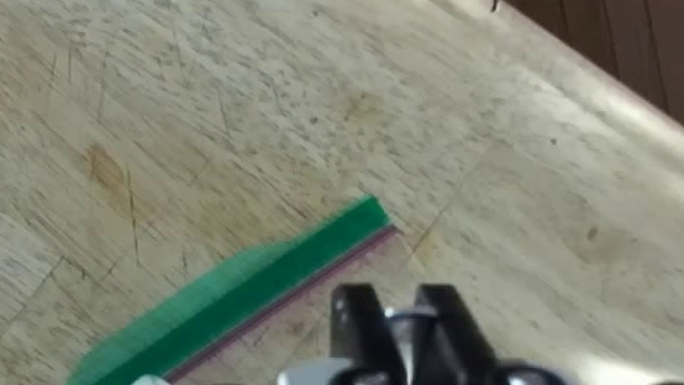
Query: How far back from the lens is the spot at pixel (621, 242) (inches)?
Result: 12.9 inches
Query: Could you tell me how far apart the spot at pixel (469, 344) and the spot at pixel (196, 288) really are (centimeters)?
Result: 17.8 centimeters
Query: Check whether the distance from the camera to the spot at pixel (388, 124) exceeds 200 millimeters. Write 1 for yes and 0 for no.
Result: 1
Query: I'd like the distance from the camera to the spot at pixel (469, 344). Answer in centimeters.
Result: 14.5 centimeters
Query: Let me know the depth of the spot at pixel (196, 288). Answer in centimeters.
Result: 30.9 centimeters
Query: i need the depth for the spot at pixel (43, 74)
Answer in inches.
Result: 12.6 inches
